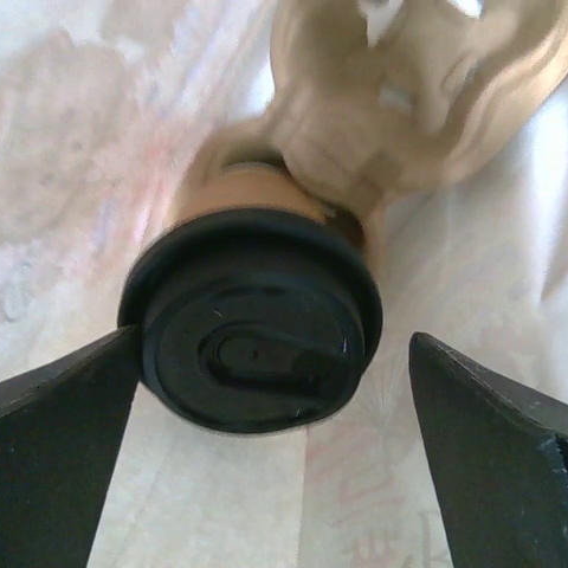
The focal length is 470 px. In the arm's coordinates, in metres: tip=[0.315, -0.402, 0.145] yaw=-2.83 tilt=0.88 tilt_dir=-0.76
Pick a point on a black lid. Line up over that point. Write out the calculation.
Black lid: at (253, 321)
Going straight down, the gripper lands at: (274, 341)
Error right in the image ≈ 0.002 m
Error up in the image ≈ 0.010 m
Image right, in the arm's axes = (cos(yaw), sin(yaw)) = (cos(-2.83), sin(-2.83)) = (-0.952, -0.307)
Image up, in the arm's axes = (-sin(yaw), cos(yaw)) = (0.307, -0.952)
Move = error right * image right + error up * image up = 0.002 * (-0.952, -0.307) + 0.010 * (0.307, -0.952) = (0.001, -0.010) m
Target = tip + move = (0.315, -0.402) + (0.001, -0.010) = (0.316, -0.412) m
Distance to move = sqrt(0.001^2 + (-0.010)^2) = 0.010 m
Already lined up (within 0.02 m)? 0.010 < 0.02, so yes
